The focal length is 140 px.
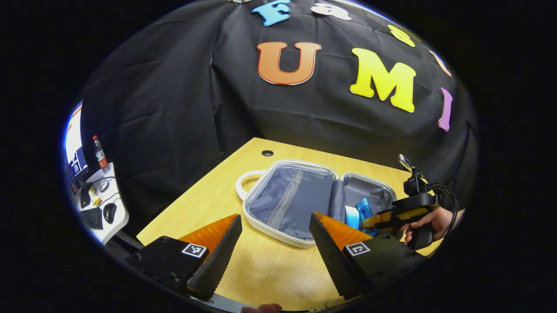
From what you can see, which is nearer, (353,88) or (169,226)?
(169,226)

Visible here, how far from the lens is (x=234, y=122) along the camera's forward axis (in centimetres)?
70.1

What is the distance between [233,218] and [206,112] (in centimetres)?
73.4

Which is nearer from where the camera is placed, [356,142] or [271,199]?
[271,199]

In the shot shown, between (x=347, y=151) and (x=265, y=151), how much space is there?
1.247 ft

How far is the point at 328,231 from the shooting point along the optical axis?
0.100 metres

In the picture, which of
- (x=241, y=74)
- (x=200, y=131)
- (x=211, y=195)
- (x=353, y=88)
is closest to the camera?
(x=211, y=195)

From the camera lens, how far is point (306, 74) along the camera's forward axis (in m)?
0.479

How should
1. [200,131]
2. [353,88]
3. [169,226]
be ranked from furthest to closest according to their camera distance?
[200,131] > [353,88] > [169,226]

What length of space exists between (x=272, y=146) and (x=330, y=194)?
15.51 inches

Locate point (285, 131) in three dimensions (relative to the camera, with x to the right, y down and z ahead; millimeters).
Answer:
(40, -146, 641)

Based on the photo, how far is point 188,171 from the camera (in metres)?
0.705

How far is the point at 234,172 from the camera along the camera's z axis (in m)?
0.440

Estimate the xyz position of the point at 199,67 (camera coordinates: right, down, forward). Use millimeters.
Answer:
(-420, -562, 501)

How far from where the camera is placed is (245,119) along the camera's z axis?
67.4cm

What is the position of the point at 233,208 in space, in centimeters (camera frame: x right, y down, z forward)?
(-10.5, 13.5, 30.7)

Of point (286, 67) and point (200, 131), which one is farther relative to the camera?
point (200, 131)

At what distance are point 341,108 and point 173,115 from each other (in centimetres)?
80.1

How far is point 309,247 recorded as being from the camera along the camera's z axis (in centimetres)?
22.3

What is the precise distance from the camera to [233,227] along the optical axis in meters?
0.111

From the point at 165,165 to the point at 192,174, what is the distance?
7.19 inches

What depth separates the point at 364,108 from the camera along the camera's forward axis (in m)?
0.465

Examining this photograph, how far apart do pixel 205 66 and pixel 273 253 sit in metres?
0.932
